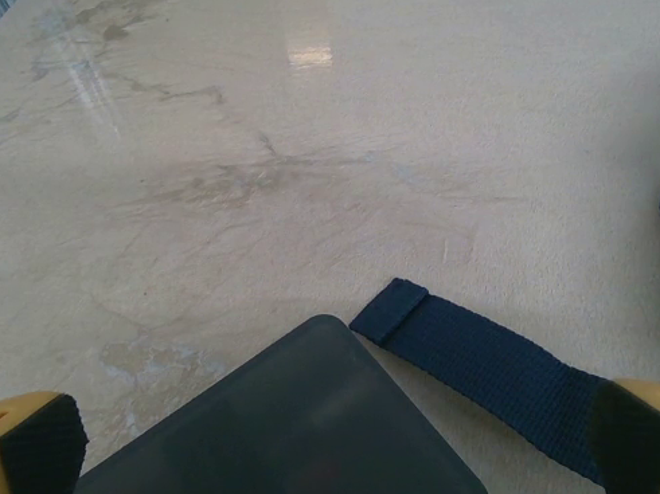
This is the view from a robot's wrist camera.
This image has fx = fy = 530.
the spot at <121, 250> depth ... 0.208 m
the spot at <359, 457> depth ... 0.128 m
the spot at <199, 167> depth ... 0.232 m
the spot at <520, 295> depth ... 0.180 m
